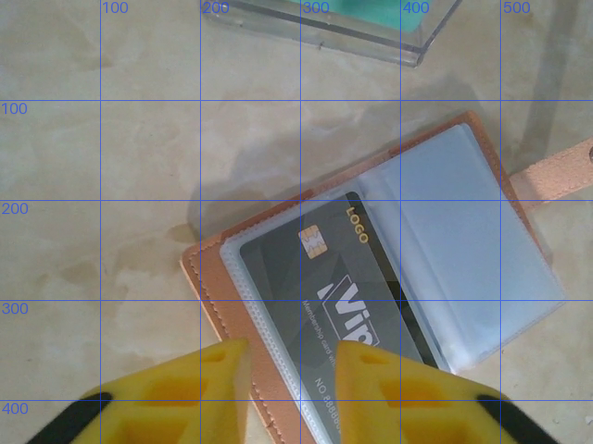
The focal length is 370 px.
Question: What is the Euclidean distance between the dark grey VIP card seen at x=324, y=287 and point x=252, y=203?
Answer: 0.043 m

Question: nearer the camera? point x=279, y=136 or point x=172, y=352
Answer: Point x=172, y=352

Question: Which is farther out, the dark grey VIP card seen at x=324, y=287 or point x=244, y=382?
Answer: The dark grey VIP card seen at x=324, y=287

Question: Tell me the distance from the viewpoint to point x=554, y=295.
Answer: 0.174 m

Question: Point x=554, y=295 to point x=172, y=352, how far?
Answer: 0.175 m

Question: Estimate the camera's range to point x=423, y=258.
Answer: 0.156 m

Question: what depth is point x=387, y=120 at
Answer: 0.171 m

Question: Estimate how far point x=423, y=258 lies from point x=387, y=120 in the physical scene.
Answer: 0.066 m

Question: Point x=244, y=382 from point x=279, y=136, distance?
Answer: 0.100 m

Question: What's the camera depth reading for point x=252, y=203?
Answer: 0.144 m

